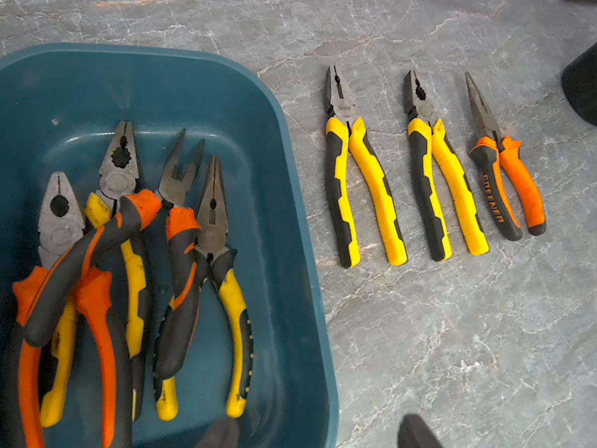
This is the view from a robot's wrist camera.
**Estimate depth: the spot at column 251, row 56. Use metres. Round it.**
Roughly 0.32 metres

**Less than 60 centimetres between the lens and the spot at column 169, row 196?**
Yes

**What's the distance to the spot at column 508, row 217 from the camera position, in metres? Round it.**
Roughly 0.32 metres

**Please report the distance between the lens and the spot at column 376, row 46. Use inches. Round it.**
Roughly 15 inches

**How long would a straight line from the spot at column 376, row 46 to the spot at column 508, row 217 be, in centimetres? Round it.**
Roughly 20 centimetres

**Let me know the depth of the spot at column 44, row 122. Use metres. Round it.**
Roughly 0.23 metres

